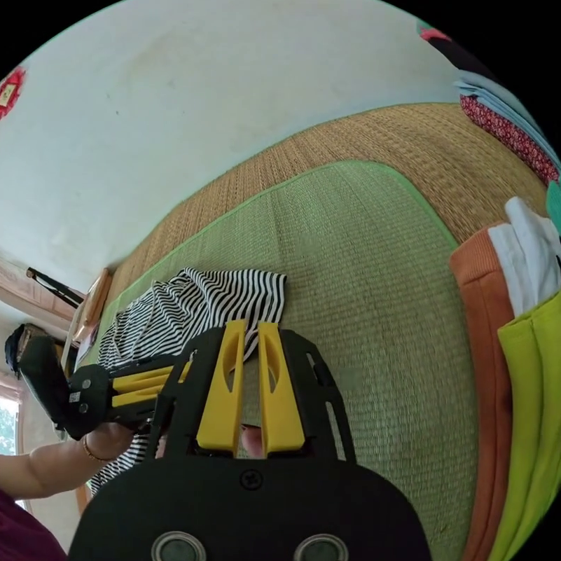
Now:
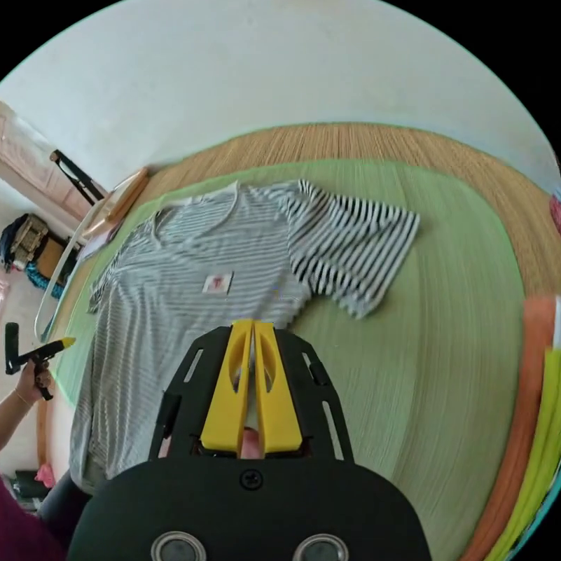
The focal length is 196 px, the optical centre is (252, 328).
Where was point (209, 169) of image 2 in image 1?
[145, 261]
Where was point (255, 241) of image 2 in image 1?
[168, 329]
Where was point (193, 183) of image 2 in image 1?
[136, 278]
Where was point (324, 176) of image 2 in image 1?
[214, 241]
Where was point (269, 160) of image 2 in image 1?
[180, 239]
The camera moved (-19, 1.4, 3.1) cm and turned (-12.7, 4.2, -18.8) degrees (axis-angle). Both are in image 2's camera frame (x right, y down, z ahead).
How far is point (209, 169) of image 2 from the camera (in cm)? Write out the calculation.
In image 1: (145, 261)
Lens distortion: too large to triangulate
Estimated depth ≈ 53.6 cm
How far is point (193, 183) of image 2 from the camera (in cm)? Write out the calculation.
In image 1: (136, 278)
Lens distortion: too large to triangulate
Estimated depth ≈ 54.1 cm
